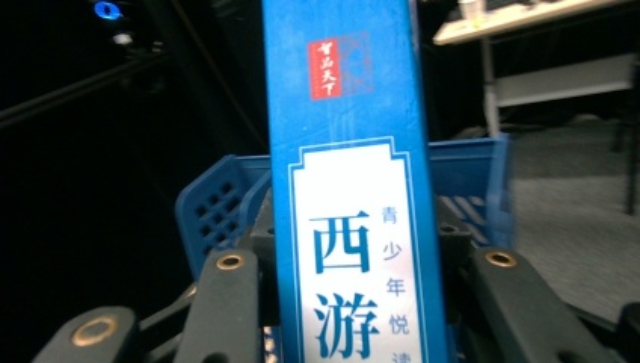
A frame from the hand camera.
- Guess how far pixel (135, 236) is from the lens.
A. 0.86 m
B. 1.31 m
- B.
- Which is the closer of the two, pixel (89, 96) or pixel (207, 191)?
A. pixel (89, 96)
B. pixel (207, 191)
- B.
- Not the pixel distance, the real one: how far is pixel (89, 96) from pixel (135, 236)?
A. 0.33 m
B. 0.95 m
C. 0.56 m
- C.
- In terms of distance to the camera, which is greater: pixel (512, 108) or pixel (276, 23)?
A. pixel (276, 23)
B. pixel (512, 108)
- B.
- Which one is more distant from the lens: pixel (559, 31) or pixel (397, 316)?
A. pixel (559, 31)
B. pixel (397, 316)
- A.
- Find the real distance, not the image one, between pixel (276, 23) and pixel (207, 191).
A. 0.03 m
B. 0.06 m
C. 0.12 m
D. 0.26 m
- D.
